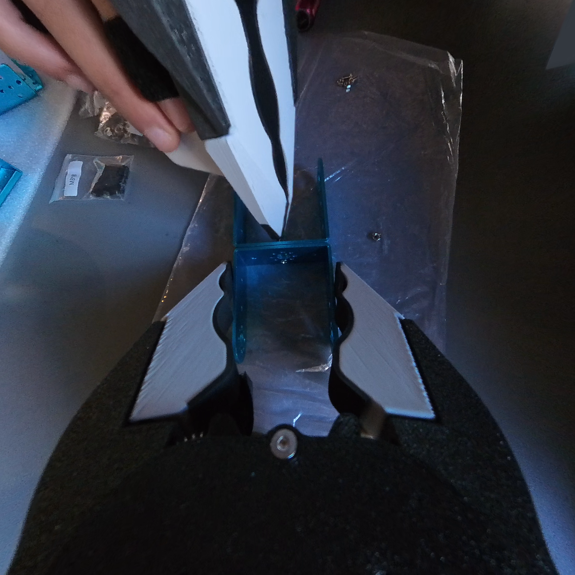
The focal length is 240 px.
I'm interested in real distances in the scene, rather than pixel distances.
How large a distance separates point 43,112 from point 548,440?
16.61 inches

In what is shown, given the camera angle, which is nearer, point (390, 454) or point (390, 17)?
point (390, 454)

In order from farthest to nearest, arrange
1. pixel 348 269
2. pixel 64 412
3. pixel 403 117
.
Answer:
pixel 403 117 → pixel 64 412 → pixel 348 269

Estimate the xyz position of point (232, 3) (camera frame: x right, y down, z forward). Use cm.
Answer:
(-1.8, -9.1, 7.8)

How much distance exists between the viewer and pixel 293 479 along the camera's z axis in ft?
0.15

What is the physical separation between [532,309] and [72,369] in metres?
0.29

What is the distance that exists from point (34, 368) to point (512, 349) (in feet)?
0.96

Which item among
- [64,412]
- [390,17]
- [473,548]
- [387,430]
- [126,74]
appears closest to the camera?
[473,548]

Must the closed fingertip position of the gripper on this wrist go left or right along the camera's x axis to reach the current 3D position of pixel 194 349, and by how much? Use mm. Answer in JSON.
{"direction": "left", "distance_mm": 30}

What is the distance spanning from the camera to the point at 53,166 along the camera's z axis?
0.19 meters

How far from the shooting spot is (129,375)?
70mm

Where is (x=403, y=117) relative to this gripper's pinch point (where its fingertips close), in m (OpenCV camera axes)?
(0.090, -0.117, 0.033)

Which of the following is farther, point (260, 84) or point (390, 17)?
point (390, 17)

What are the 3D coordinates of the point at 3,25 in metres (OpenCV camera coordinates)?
(-0.093, -0.085, 0.079)

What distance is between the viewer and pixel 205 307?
0.317 ft

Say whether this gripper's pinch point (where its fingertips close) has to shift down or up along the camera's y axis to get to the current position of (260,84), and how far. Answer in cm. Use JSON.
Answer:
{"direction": "up", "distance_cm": 7.5}

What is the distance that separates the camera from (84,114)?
8.04 inches

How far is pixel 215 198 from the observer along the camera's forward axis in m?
0.18

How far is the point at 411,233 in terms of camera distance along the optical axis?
0.16m

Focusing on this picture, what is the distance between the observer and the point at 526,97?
0.18m

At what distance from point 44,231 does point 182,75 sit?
0.18 m

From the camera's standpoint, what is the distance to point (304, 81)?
20.1 centimetres

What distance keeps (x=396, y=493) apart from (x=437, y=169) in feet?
0.65

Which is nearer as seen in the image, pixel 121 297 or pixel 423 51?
pixel 121 297

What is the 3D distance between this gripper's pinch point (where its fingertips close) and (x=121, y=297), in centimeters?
11.4

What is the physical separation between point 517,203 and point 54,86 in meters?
0.38

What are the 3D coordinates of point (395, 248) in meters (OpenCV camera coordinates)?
(0.072, -0.026, 0.160)
